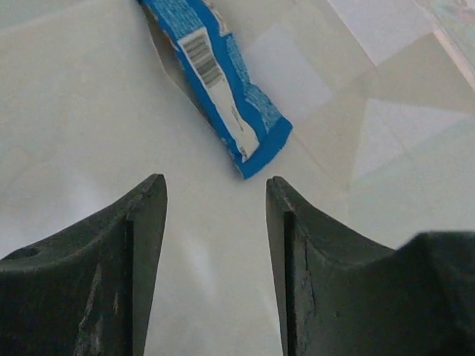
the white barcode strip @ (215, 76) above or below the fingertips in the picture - Above.
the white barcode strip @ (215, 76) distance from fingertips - 0.093 metres.
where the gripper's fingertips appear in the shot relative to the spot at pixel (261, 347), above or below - Above.
